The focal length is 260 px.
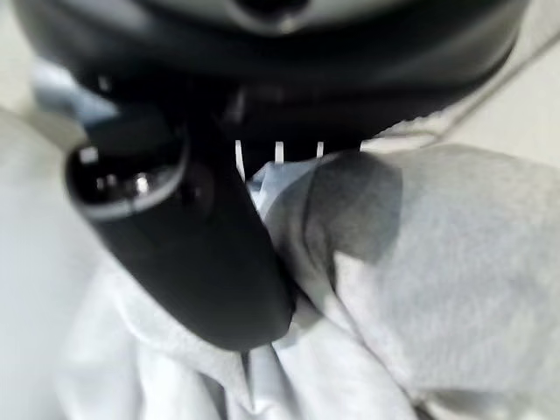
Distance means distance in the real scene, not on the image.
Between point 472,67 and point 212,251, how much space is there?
0.286 ft

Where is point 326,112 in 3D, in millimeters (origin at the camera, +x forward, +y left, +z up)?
(70, -13, 28)

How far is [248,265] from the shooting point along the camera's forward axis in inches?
2.76

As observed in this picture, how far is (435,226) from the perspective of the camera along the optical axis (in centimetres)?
9.0

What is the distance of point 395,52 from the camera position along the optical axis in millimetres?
59

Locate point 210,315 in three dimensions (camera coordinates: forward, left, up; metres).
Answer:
(0.076, 0.020, -0.028)

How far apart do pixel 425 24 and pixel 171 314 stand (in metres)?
0.094

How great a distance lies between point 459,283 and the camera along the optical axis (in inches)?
3.44

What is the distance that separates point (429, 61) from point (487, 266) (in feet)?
0.224

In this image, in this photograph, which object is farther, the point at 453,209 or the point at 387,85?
the point at 453,209

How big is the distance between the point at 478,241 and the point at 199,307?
3.67 inches

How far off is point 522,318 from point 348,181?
0.237ft

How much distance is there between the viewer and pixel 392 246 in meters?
0.089

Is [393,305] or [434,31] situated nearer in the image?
[434,31]

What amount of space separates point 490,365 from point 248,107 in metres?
0.108

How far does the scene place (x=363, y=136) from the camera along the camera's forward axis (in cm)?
8.6

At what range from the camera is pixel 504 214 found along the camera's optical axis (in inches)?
3.60

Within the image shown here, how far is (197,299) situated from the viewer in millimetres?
72

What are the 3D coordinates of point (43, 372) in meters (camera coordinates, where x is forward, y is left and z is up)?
(0.158, 0.143, -0.093)

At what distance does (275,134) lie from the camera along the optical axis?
0.238 feet
